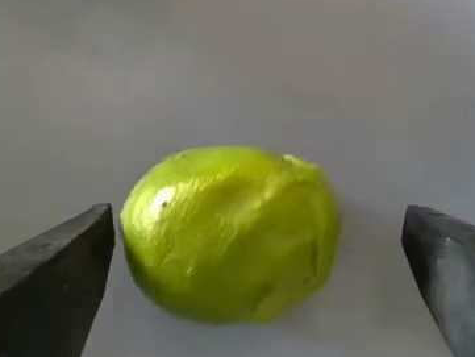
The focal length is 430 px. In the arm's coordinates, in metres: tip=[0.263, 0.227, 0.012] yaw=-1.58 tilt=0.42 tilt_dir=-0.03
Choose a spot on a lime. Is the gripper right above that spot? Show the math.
Lime: pixel (232, 235)
Going straight down, the gripper lands at: (261, 223)
Gap right in the picture ≈ -0.008 m
Gap up in the picture ≈ 0.000 m
Picture right, in the arm's axes = (cos(yaw), sin(yaw)) = (cos(-1.58), sin(-1.58)) = (-0.009, -1.000)
Picture up, in the arm's axes = (-sin(yaw), cos(yaw)) = (1.000, -0.009)
Move = gap right · picture right + gap up · picture up = -0.008 · (-0.009, -1.000) + 0.000 · (1.000, -0.009) = (0.000, 0.008) m
Target = tip + move = (0.263, 0.227) + (0.000, 0.008) = (0.263, 0.235) m
Distance to move = √(0.000² + 0.008²) = 0.008 m
Lined up (within 0.02 m)? 0.008 < 0.02, so yes
